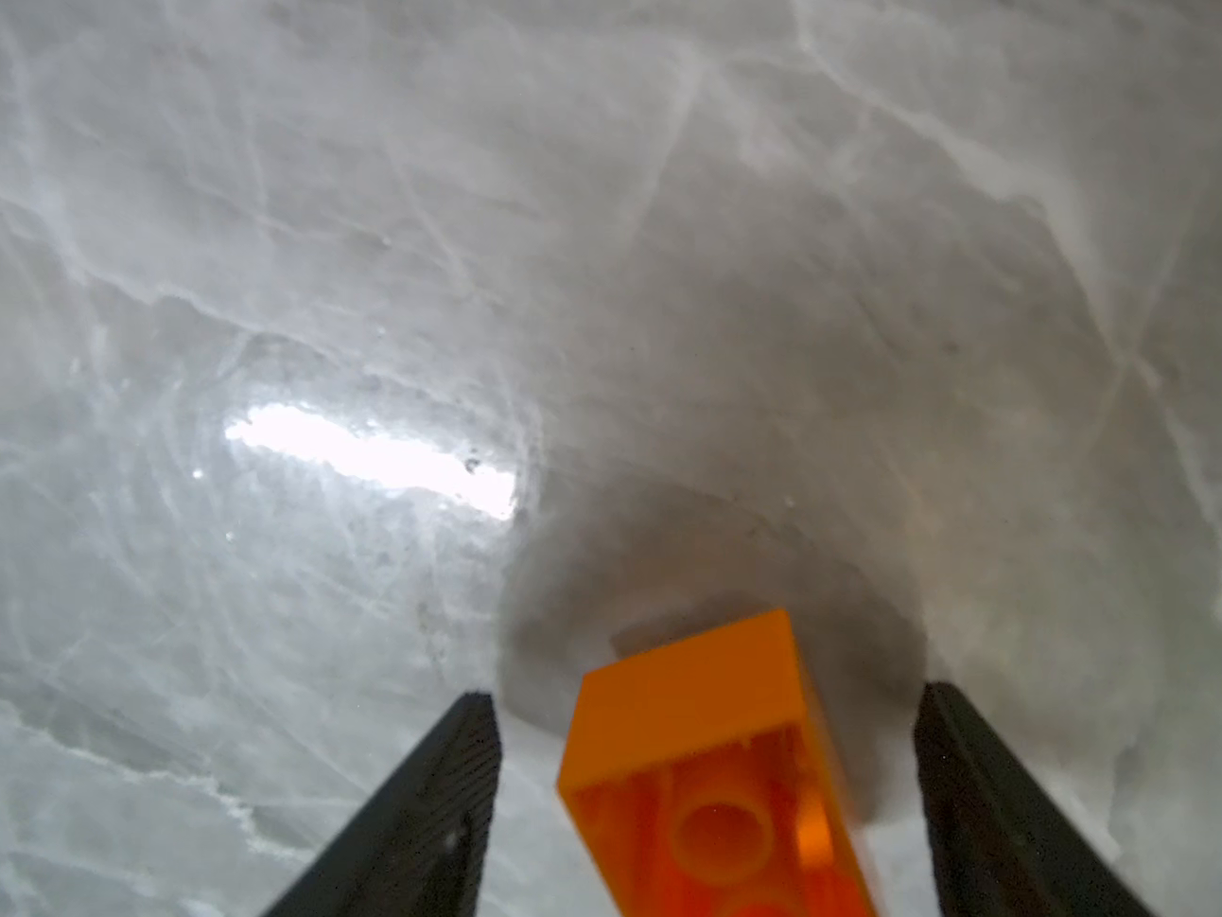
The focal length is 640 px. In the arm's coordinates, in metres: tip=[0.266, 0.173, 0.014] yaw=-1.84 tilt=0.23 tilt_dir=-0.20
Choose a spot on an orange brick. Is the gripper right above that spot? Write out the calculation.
Orange brick: at (702, 744)
Going straight down, the gripper lands at: (694, 730)
Offset right in the picture ≈ 0.001 m
Offset up in the picture ≈ 0.011 m, after correcting for the viewing angle (in raw pixels, the point is below the landing spot)
Picture right, in the arm's axes = (cos(yaw), sin(yaw)) = (cos(-1.84), sin(-1.84)) = (-0.266, -0.964)
Picture up, in the arm's axes = (-sin(yaw), cos(yaw)) = (0.964, -0.266)
Move = offset right × picture right + offset up × picture up = 0.001 × (-0.266, -0.964) + 0.011 × (0.964, -0.266) = (0.010, -0.004) m
New position = tip + move = (0.266, 0.173) + (0.010, -0.004) = (0.276, 0.169) m
Length of the move = √(0.010² + (-0.004)²) = 0.011 m
Lined up (within 0.02 m)? 0.011 < 0.02, so yes
